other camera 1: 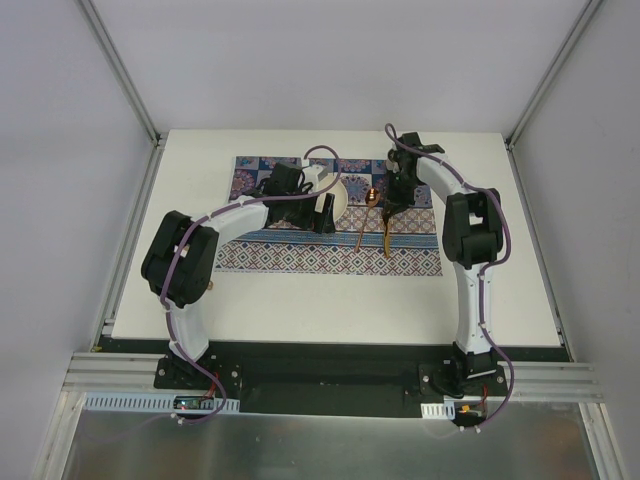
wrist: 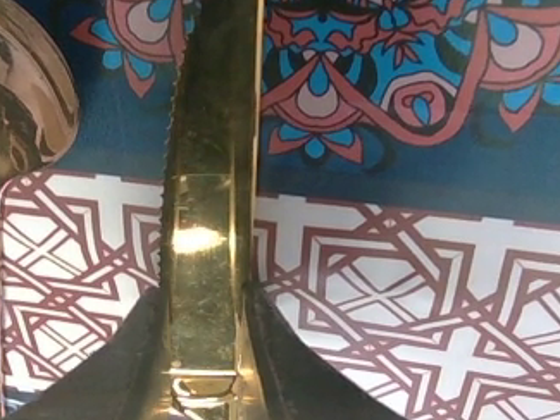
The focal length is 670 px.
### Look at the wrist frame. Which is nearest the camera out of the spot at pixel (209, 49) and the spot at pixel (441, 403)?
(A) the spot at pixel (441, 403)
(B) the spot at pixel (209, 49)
(B)

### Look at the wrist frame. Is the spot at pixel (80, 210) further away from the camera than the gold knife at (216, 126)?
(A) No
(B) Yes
(B)

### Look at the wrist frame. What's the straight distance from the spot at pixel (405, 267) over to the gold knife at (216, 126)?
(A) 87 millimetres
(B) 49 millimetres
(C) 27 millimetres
(B)

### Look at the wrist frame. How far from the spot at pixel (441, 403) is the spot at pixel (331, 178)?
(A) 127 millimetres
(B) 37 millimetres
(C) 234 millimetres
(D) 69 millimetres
(D)

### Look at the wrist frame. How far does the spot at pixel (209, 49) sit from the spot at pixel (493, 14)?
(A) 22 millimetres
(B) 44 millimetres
(B)

